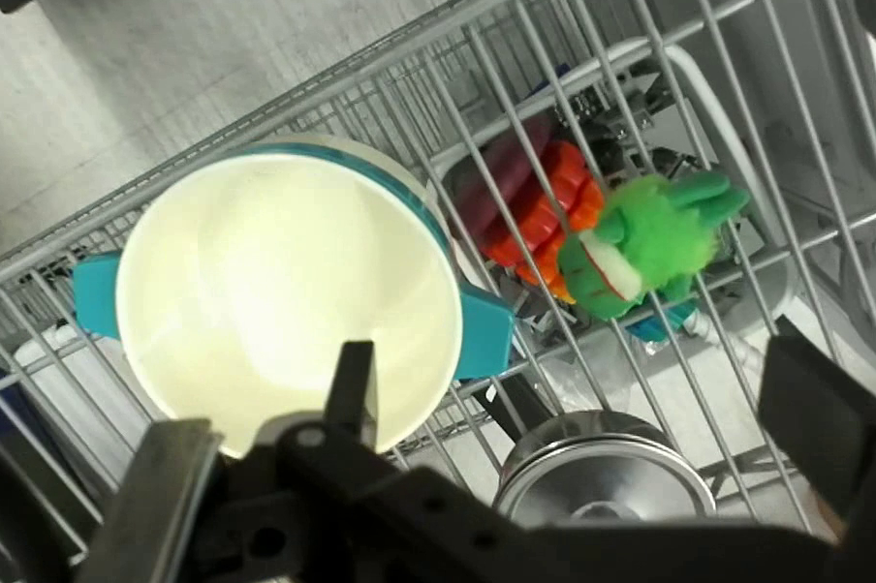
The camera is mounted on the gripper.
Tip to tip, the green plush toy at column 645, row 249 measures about 75 mm.
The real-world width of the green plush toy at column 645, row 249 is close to 45 mm.
